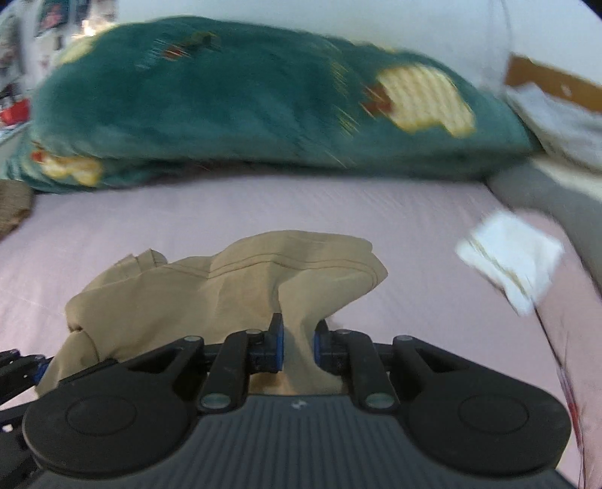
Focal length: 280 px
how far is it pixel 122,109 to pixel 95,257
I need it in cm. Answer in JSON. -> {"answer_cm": 28.6}
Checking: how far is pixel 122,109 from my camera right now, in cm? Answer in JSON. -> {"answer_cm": 40.4}
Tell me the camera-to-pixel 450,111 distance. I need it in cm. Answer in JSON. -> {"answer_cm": 47.8}
